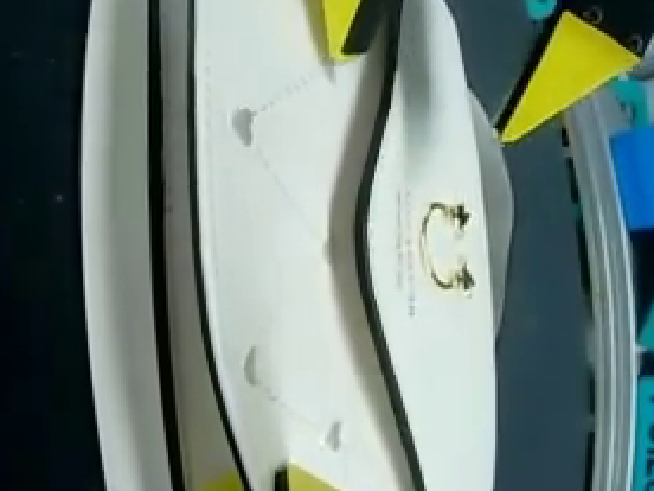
the spot at <1, 3> depth (from camera) (centimetres)	11.0
the spot at <226, 418> to the bag at <287, 167> straight line (centimetres)	5.5
the spot at <534, 428> / the spot at <264, 17> distance (centimetres)	33.3
camera range to the spot at <264, 17> (centimetres)	10.8
the bag at <287, 167> distance from lens (centimetres)	11.0
camera depth of the spot at <226, 418> (centimetres)	9.0
